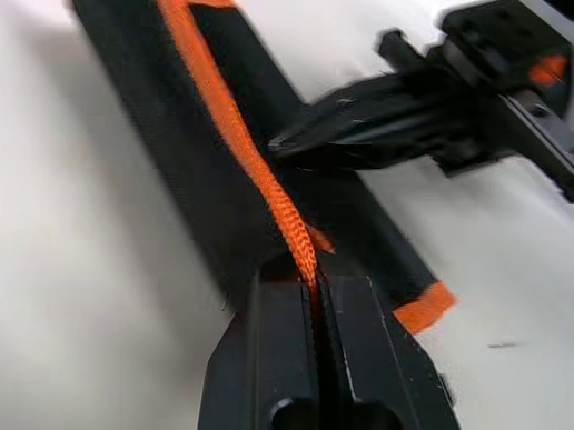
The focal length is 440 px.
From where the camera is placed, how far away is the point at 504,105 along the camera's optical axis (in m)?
0.153

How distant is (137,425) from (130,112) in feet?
0.321

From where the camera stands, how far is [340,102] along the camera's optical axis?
6.56 inches

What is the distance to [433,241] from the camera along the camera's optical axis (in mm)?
188

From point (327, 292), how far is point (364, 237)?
7.7 cm

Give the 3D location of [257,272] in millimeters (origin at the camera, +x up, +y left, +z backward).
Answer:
(-10, 5, -79)

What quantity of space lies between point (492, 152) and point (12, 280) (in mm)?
173

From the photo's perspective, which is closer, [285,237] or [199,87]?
[285,237]

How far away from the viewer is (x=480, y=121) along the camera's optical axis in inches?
6.59

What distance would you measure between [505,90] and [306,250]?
0.110 metres

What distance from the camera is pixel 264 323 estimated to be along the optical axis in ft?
0.216

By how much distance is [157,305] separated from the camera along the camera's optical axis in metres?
0.125

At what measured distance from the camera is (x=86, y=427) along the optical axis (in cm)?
10.2

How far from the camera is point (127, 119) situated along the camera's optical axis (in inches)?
6.07

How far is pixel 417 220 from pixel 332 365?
0.455 feet

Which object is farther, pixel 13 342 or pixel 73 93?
pixel 73 93

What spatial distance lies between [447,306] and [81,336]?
114 millimetres

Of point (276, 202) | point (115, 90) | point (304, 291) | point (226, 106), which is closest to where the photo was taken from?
point (304, 291)

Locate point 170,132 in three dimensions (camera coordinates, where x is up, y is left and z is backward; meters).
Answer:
(0.025, 0.035, -0.130)

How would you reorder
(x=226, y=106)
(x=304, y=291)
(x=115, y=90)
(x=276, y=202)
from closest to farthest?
(x=304, y=291)
(x=276, y=202)
(x=226, y=106)
(x=115, y=90)

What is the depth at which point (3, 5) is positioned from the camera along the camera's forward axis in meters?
0.159

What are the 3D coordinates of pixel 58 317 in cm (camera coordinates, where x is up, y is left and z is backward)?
(-2.7, 6.1, -11.2)

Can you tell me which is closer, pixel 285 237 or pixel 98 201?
pixel 285 237
